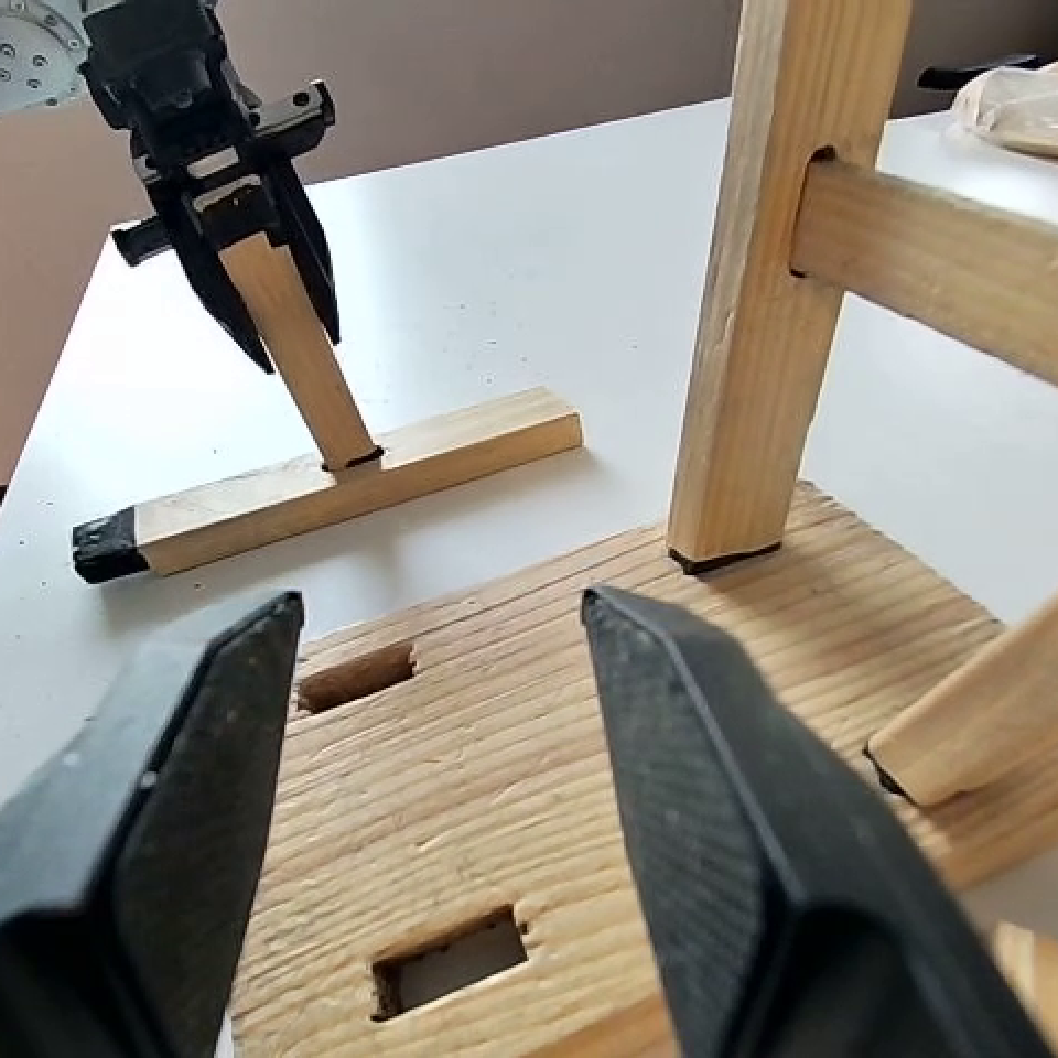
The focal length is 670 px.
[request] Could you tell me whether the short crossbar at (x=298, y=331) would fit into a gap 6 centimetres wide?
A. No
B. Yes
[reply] B
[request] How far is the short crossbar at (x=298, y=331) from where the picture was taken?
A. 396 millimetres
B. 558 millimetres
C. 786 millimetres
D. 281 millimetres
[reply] D
